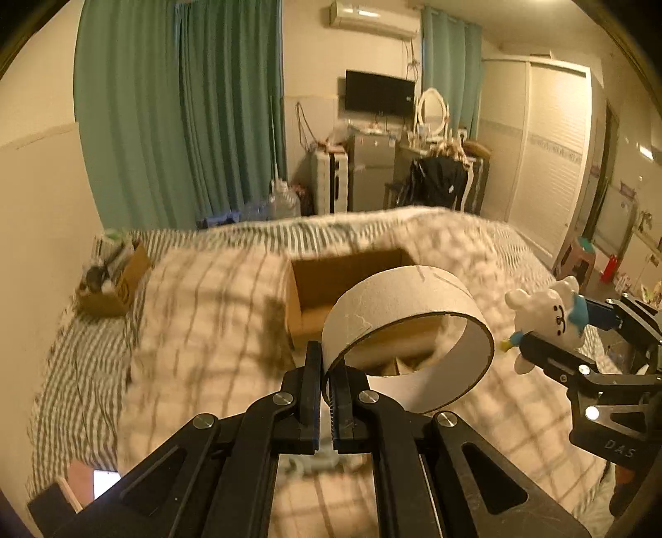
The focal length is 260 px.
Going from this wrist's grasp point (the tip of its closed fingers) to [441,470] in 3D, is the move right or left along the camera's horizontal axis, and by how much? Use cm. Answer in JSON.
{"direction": "right", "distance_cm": 3.0}

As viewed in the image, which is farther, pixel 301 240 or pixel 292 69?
pixel 292 69

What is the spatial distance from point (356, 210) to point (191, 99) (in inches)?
74.09

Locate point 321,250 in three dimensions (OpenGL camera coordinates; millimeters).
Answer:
(1, 81, -636)

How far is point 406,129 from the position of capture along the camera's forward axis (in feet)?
7.08

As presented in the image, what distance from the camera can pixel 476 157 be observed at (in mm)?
2132

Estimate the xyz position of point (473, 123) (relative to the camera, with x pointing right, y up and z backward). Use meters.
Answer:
(1.794, 1.876, -2.146)

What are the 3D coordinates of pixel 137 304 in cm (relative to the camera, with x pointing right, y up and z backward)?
(-41.3, -4.7, -46.6)

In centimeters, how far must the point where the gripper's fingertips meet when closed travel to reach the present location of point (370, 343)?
20.9

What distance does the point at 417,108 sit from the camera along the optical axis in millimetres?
2000

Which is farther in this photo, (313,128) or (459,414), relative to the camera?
(313,128)

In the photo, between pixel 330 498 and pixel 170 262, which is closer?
pixel 330 498

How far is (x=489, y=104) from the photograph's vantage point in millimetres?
1864

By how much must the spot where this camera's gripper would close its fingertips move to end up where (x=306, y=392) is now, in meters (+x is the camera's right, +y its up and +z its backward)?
(-0.004, 0.000, 0.055)

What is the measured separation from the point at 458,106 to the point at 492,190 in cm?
102.3

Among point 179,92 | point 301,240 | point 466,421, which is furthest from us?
point 179,92

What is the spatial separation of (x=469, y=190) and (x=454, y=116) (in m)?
0.87

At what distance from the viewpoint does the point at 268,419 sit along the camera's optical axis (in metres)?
0.06

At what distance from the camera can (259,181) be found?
231.3 centimetres

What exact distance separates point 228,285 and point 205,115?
223.2 centimetres

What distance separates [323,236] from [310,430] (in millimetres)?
646

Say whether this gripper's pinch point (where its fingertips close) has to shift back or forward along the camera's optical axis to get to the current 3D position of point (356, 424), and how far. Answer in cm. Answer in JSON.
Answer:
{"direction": "back", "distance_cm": 6.6}

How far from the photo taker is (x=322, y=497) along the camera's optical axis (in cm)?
18.3

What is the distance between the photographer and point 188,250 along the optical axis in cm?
53.7

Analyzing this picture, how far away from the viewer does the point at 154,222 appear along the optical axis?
4.155 ft

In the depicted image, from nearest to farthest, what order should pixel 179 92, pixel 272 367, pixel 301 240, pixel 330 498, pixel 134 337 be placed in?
pixel 330 498 → pixel 272 367 → pixel 134 337 → pixel 301 240 → pixel 179 92

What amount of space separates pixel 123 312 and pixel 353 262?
0.56m
